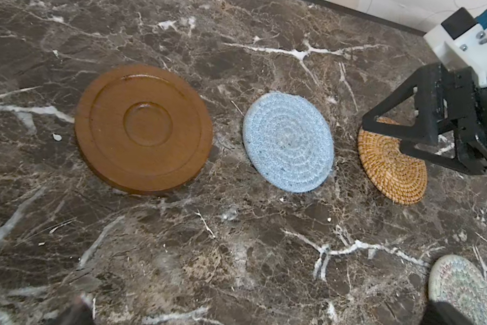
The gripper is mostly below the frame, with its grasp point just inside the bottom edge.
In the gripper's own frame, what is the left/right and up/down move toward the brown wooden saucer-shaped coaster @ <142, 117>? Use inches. left by 4 in; down by 1 in
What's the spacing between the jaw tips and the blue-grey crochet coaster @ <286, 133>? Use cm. around 25 cm
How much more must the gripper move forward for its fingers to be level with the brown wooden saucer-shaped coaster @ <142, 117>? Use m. around 0.19 m
